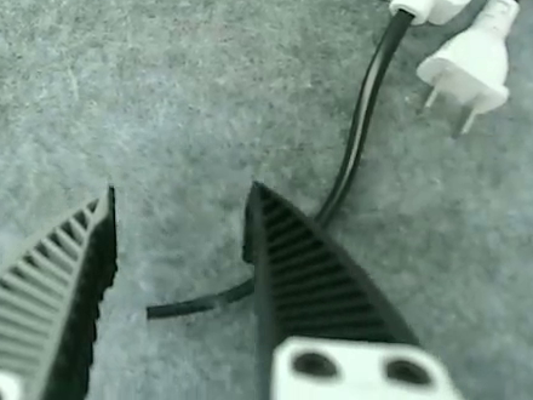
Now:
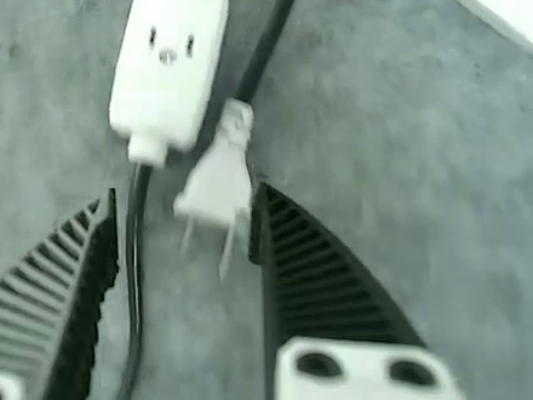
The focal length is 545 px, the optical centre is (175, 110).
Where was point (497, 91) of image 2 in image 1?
out of view
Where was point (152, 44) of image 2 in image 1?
out of view
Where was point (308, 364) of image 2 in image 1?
on the gripper
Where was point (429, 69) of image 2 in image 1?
out of view
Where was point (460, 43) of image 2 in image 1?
out of view
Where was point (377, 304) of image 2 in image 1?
on the gripper
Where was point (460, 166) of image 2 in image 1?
out of view
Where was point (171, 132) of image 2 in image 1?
out of view
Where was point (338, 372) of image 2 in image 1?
on the gripper
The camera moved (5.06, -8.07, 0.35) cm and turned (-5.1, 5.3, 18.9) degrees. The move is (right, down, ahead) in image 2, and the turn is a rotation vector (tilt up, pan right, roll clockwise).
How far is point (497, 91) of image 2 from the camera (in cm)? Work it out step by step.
Same point in image 1: out of view, so can't triangulate
Estimated depth ≈ 18.3 cm
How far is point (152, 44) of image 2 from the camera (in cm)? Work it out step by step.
Same point in image 1: out of view, so can't triangulate
Estimated depth ≈ 17.0 cm
